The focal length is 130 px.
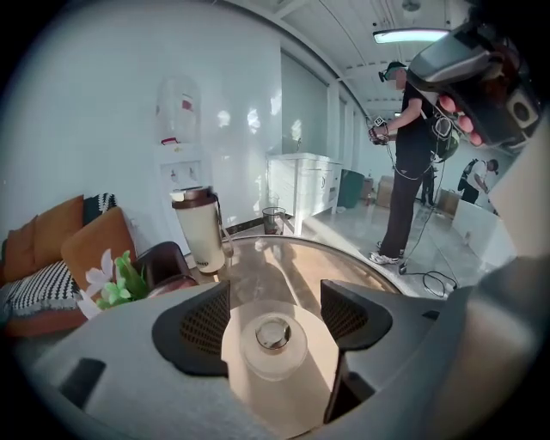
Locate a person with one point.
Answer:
(412,146)

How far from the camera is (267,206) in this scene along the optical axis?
5.209 ft

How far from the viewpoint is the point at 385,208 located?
2.314m

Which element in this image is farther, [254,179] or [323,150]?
[323,150]

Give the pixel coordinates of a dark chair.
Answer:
(163, 262)

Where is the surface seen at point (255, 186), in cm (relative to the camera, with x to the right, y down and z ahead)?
(-20.9, -33.5, 139.3)

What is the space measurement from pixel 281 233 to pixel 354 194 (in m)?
1.581

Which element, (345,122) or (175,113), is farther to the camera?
(345,122)

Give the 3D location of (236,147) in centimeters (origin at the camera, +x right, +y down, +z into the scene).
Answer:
(-36.0, -66.6, 112.0)

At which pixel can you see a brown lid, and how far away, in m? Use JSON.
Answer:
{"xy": [197, 201], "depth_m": 0.198}

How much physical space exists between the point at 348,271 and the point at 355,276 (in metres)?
0.021

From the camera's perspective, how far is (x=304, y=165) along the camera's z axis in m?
1.092

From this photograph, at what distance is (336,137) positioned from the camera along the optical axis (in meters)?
2.343

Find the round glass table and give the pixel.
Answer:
(343, 267)

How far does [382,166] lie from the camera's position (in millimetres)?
3208

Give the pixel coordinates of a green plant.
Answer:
(116, 279)

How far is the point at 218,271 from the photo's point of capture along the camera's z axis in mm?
274

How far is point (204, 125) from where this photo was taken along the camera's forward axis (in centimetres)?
86.8

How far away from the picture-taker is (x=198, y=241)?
225 millimetres

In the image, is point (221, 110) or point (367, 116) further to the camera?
point (367, 116)

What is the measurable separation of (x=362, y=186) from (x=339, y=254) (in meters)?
2.203

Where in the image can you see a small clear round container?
(273, 344)

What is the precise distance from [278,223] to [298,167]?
0.591 meters
